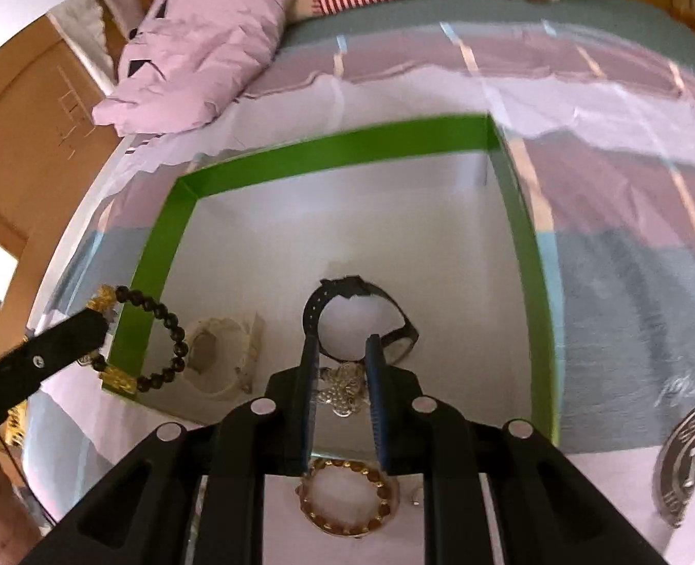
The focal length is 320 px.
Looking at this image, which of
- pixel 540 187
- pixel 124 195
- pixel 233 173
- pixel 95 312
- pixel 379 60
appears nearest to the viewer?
pixel 95 312

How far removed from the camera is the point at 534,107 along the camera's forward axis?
25.9 centimetres

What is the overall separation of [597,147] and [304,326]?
311 mm

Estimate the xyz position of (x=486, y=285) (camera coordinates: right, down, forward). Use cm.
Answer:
(9.4, 0.3, 20.0)

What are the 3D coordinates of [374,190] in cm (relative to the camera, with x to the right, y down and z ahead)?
(2.2, -7.6, 25.4)

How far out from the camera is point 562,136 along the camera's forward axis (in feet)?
0.726

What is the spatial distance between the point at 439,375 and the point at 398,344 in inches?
1.32

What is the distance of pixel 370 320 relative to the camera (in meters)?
0.216

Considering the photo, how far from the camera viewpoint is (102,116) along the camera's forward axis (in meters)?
0.408

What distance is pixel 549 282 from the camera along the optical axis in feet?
0.608

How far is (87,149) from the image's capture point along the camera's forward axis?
476mm

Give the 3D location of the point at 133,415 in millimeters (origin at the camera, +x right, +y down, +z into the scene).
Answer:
(-203, 130, 233)

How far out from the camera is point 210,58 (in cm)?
44.5

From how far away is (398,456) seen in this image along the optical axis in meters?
0.069

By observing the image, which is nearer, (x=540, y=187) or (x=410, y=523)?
(x=410, y=523)

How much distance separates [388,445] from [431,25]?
632mm

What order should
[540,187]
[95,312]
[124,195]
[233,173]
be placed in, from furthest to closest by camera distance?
1. [124,195]
2. [233,173]
3. [540,187]
4. [95,312]

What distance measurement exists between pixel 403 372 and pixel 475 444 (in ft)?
0.115

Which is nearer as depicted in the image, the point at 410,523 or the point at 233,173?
the point at 410,523

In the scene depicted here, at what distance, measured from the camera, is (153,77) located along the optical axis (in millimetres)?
443

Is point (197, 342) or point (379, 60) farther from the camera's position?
point (379, 60)

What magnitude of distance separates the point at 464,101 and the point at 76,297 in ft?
1.970

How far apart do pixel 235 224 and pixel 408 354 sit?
0.696 ft
